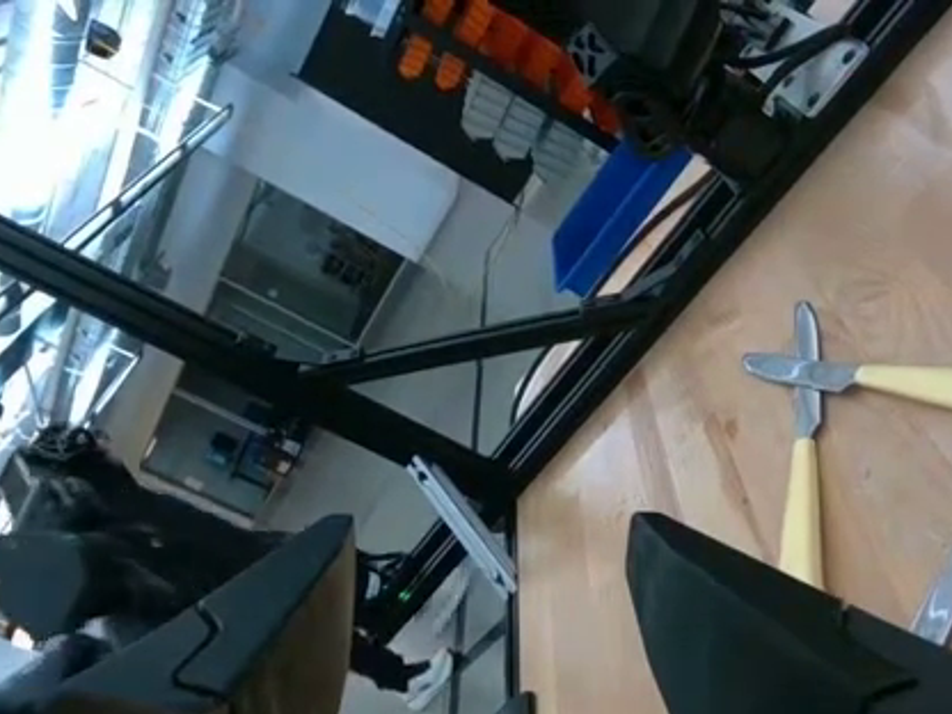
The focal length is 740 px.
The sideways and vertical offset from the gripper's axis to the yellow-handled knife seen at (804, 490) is 19 centimetres to the right and 11 centimetres down.
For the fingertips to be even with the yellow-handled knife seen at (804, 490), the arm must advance 24 centimetres.
